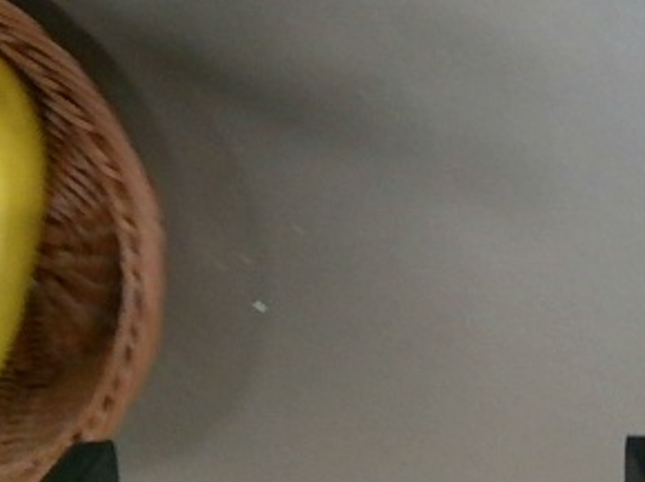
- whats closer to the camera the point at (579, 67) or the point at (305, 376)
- the point at (579, 67)
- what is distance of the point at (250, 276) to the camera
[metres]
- 0.445 metres
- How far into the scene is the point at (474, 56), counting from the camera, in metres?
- 0.384 metres
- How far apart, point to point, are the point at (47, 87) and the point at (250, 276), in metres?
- 0.137 metres
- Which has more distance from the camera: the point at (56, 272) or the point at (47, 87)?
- the point at (56, 272)
